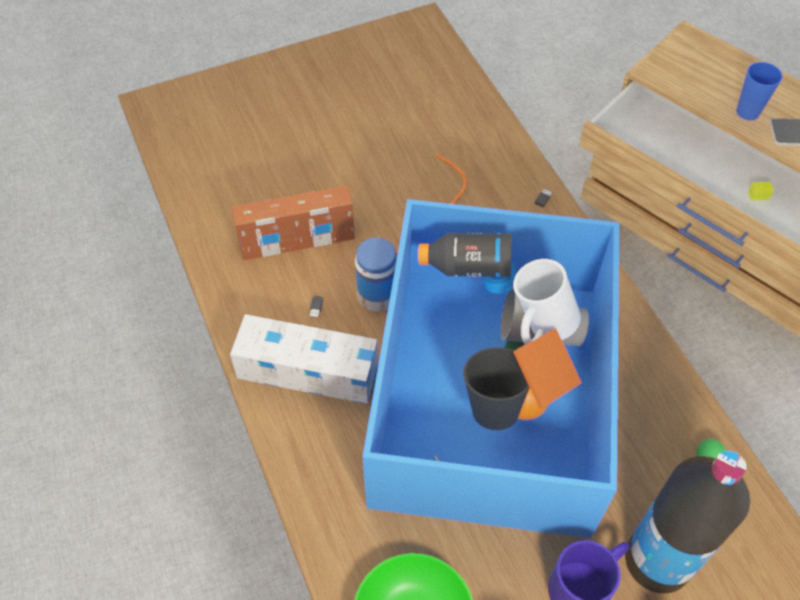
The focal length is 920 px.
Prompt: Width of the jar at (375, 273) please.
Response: Roughly 0.06 m

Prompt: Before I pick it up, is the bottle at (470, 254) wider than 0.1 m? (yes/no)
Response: No

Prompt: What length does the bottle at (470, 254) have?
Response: Roughly 0.13 m

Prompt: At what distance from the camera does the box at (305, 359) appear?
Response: Roughly 1.28 m

